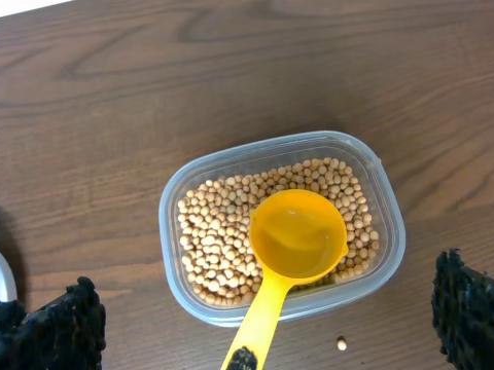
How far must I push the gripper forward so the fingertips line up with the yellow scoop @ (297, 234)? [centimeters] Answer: 13 cm
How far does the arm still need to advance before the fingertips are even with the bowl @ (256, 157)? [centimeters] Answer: 16 cm
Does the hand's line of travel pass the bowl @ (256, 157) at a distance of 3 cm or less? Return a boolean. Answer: true
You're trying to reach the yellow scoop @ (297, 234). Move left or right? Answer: right
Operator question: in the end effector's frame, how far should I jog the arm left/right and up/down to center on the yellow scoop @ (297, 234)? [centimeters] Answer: 3 cm right; 6 cm down
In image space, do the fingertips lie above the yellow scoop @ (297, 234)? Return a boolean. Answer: false
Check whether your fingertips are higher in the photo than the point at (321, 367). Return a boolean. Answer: true
